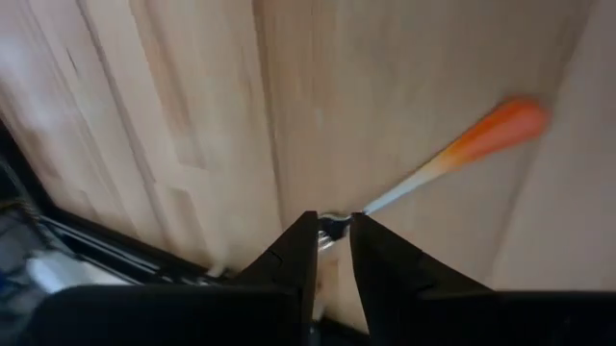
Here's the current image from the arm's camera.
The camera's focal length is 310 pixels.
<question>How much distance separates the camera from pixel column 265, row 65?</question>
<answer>The distance between the camera and pixel column 265, row 65 comes out to 17.4 cm.</answer>
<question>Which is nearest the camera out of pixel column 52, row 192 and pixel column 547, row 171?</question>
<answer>When pixel column 52, row 192 and pixel column 547, row 171 are compared by distance to the camera, the closer is pixel column 547, row 171.</answer>
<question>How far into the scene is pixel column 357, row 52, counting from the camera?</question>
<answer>Measured from the camera, pixel column 357, row 52 is 14.8 cm away.</answer>
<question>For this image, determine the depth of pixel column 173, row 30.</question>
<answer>The camera is separated from pixel column 173, row 30 by 18.8 cm.</answer>
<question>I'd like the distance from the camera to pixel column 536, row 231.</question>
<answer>Pixel column 536, row 231 sits 15.5 cm from the camera.</answer>
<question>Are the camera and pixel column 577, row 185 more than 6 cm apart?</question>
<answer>yes</answer>
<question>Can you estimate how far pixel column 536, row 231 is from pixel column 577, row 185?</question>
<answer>A straight line from pixel column 577, row 185 to pixel column 536, row 231 would be 3.0 cm long.</answer>
